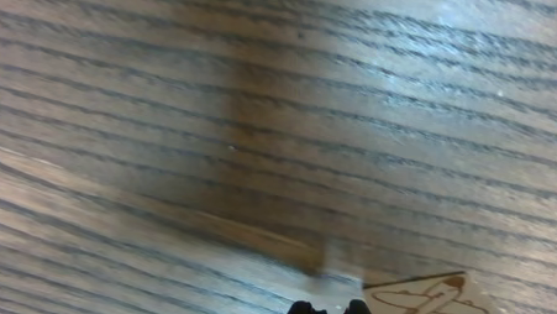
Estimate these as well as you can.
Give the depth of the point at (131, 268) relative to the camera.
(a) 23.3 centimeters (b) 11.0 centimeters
b
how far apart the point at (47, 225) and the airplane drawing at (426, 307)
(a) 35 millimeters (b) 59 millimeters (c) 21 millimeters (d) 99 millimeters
d
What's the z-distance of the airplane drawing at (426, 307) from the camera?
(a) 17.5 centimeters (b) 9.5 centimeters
b
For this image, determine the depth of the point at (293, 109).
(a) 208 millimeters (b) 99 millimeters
b
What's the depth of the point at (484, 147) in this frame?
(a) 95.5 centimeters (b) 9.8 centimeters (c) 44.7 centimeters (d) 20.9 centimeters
b
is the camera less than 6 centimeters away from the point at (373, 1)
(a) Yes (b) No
b
